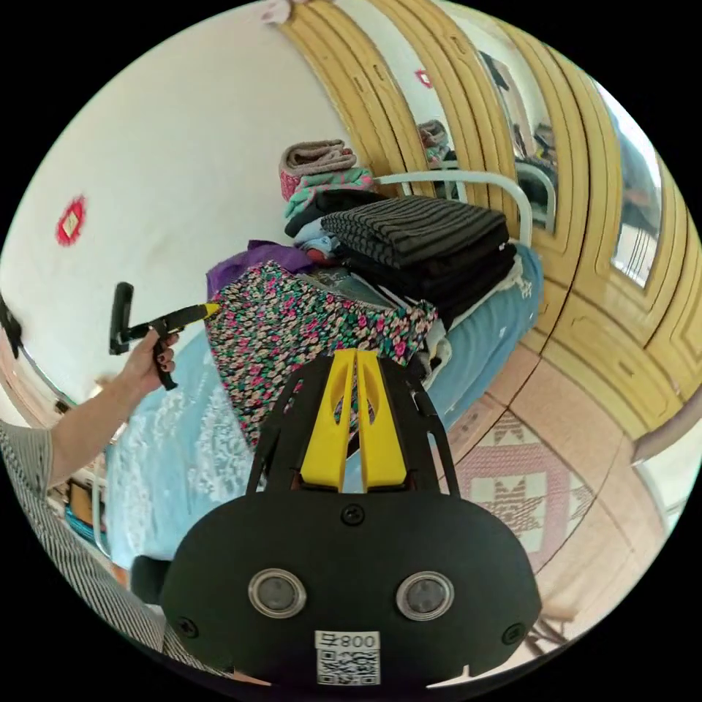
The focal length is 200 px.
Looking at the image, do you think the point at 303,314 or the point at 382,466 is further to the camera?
the point at 303,314

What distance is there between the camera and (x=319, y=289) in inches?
16.24

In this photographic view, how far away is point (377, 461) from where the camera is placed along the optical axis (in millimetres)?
65

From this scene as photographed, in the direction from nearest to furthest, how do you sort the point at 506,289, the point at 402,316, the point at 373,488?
the point at 373,488
the point at 402,316
the point at 506,289

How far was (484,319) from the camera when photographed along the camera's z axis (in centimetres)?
41.1

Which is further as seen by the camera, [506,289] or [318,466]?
[506,289]

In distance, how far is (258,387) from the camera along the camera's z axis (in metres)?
0.359

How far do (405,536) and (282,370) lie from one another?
13.96 inches

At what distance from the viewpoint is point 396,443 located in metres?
0.070

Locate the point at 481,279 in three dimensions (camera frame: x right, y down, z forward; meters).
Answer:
(0.293, -0.178, 0.396)

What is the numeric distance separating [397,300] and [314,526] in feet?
1.513

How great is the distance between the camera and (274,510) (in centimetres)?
4.4

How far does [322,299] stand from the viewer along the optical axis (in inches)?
15.59

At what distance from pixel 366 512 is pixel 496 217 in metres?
0.647

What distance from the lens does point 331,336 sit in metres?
0.354

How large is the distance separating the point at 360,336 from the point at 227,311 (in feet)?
1.221

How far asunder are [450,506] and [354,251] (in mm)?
674

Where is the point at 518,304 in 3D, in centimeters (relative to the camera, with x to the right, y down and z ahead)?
(43.2, -13.9, 42.2)

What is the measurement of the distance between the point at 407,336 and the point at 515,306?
1.223 ft

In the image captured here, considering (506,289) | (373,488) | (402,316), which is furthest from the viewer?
(506,289)

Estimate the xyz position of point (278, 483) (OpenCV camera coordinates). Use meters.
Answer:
(-0.024, 0.040, 0.056)

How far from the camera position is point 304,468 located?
6.2 cm

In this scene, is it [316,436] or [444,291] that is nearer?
[316,436]
